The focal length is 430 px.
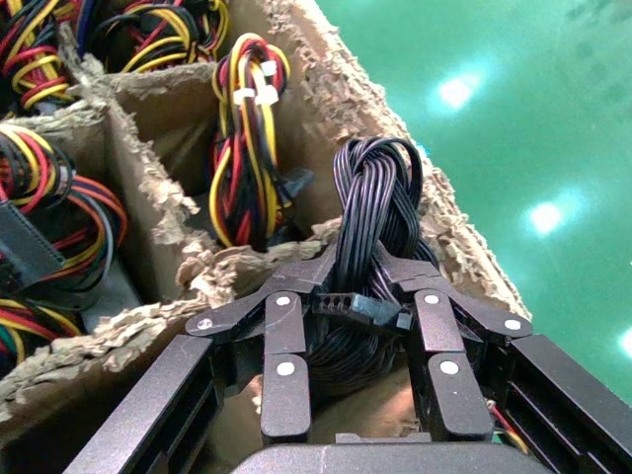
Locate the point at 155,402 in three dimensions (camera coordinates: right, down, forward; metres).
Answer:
(-0.029, 0.030, 0.078)

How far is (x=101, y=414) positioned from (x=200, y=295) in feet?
0.203

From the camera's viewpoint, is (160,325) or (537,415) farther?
(160,325)

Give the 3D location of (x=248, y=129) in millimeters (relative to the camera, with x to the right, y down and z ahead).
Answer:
(-24, -37, 152)

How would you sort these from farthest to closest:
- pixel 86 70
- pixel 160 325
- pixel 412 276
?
pixel 86 70 → pixel 160 325 → pixel 412 276

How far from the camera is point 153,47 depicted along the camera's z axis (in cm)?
19.2

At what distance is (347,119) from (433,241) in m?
0.072

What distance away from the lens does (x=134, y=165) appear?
167 millimetres

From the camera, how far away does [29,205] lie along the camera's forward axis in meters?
0.142

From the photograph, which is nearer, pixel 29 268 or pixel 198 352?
pixel 198 352

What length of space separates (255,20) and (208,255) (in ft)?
0.447

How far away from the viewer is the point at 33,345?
5.44 inches

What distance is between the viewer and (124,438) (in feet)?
0.229

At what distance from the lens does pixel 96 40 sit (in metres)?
0.185

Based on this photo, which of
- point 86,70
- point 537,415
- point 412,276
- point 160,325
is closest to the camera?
point 537,415

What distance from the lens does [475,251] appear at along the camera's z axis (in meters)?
0.198

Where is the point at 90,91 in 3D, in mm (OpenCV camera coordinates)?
(-86, -55, 165)

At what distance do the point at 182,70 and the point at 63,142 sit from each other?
58 mm

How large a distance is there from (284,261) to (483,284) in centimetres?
9.0

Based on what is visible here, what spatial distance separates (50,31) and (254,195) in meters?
0.099

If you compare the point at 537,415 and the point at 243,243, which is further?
the point at 243,243

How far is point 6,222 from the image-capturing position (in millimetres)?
122

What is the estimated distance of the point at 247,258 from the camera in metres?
0.171
